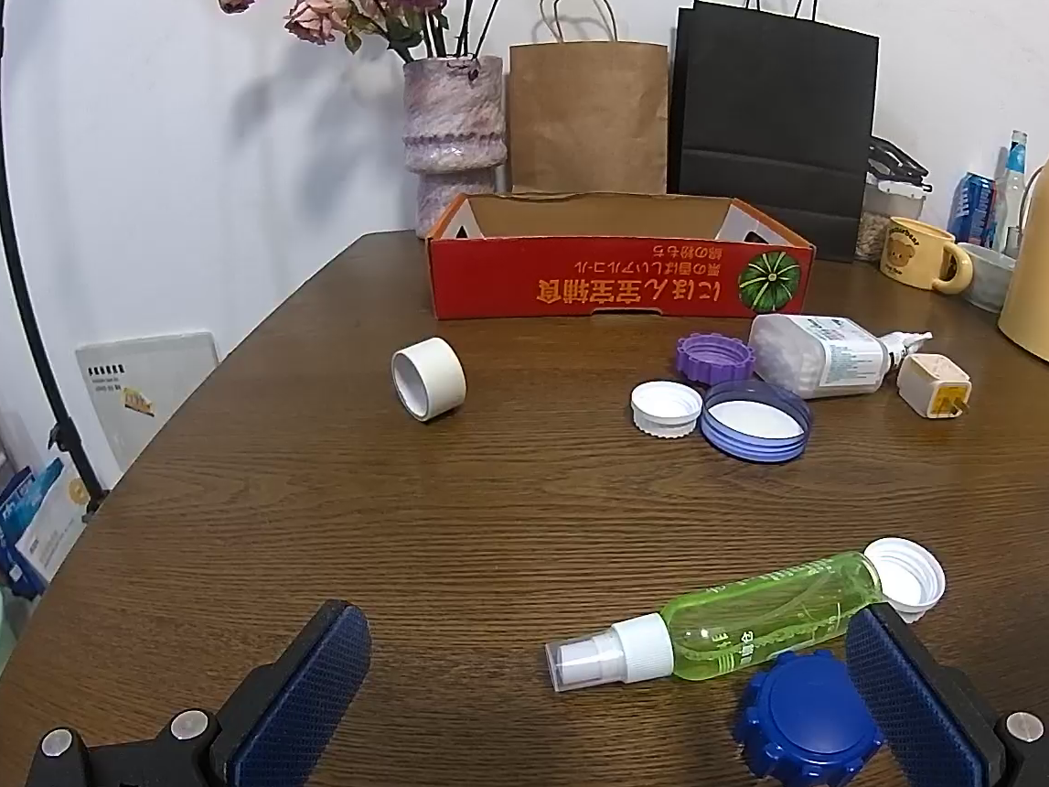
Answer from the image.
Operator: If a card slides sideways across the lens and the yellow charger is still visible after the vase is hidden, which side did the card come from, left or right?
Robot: Left.
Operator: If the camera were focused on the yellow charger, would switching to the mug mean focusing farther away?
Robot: Yes.
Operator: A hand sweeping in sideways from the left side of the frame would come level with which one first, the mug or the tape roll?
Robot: The tape roll.
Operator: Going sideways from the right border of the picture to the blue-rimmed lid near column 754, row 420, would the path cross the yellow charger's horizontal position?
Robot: Yes.
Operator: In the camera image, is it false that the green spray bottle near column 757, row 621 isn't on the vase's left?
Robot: No.
